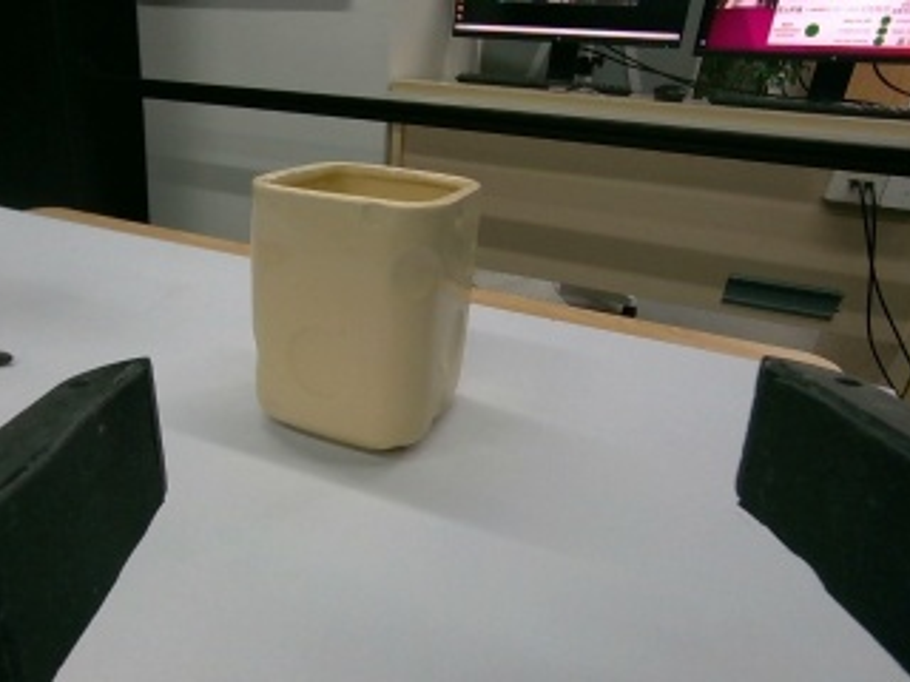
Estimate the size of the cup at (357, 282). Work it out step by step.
Real span: about 13.1 cm
Opposite edges: (340, 441), (370, 164)
Span in the image = sqrt((370 - 340)^2 + (441 - 164)^2) = 279 px
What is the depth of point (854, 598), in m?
0.075
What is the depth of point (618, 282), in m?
1.400
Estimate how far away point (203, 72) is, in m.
1.603
